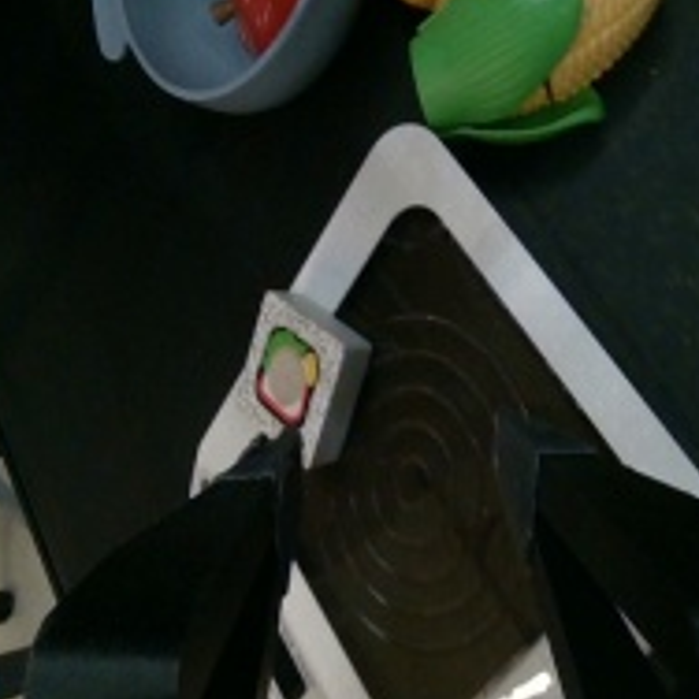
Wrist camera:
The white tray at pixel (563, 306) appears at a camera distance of 20.6 centimetres.
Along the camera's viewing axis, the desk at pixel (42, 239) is 41.3 centimetres out.
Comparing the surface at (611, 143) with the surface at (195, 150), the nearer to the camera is the surface at (611, 143).
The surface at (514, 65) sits 20.1 centimetres from the camera.
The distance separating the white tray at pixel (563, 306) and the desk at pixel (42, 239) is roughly 35.9 centimetres.
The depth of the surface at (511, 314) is 21.9 centimetres.
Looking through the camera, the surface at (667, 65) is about 20.1 centimetres away.
